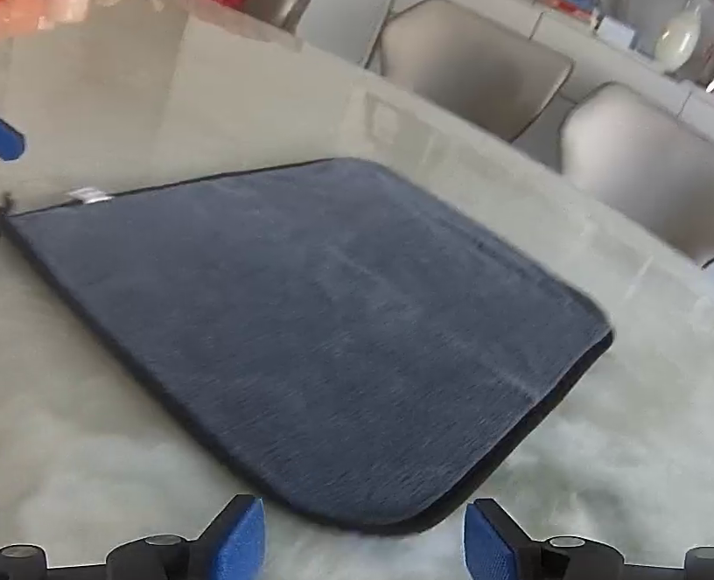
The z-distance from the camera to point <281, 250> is 16.3 in.
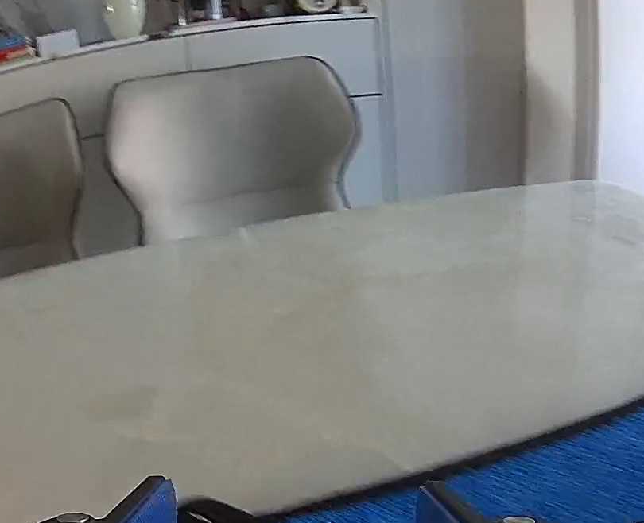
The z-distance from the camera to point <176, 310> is 15.6 in.
